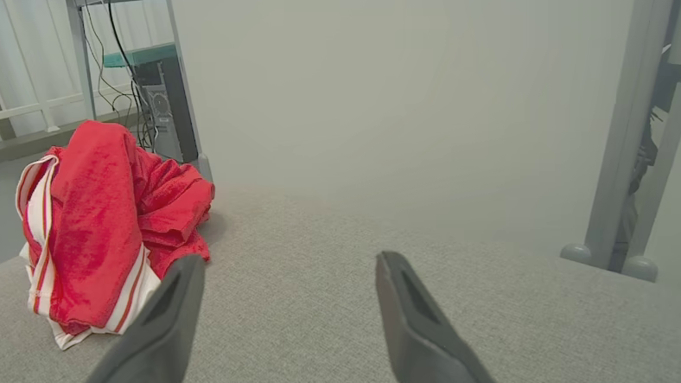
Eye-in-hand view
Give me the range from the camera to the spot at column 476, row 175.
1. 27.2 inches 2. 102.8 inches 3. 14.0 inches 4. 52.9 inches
1
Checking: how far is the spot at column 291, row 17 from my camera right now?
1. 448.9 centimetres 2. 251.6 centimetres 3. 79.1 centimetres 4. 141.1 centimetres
3
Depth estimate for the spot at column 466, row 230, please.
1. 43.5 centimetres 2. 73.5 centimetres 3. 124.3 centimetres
2
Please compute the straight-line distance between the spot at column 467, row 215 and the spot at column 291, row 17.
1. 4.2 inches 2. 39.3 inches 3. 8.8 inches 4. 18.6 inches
4
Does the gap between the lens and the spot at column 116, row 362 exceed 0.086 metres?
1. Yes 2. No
2
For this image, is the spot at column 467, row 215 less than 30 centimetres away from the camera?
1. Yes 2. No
2
